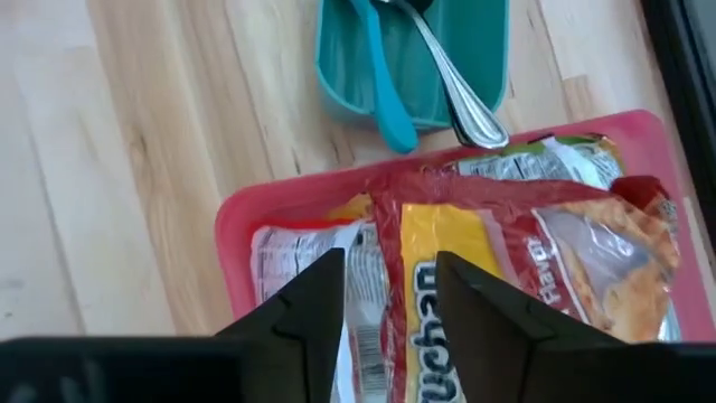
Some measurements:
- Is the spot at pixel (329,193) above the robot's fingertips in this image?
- Yes.
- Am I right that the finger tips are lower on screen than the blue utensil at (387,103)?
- Yes.
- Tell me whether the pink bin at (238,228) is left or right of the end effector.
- Left.
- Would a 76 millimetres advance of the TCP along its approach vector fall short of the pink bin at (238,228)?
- no
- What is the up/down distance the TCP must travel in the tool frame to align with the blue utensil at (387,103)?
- Target offset 39 millimetres up.
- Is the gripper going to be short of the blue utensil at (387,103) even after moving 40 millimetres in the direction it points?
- yes
